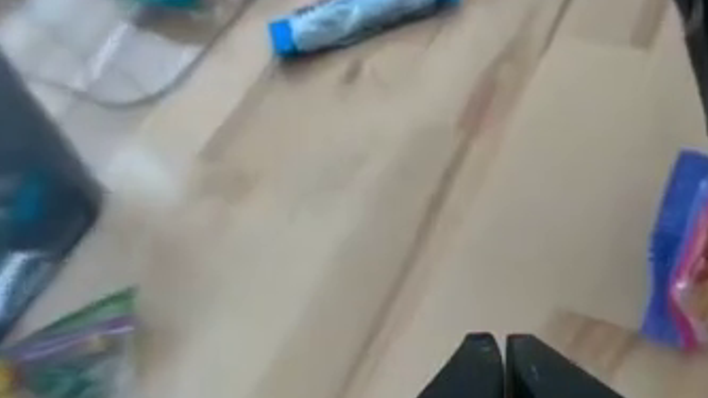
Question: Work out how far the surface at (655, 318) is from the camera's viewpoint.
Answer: The distance from the camera to the surface at (655, 318) is 21.6 cm.

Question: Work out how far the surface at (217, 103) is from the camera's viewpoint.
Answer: The distance from the camera to the surface at (217, 103) is 34.6 cm.

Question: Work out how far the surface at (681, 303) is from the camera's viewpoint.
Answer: The distance from the camera to the surface at (681, 303) is 21.6 cm.

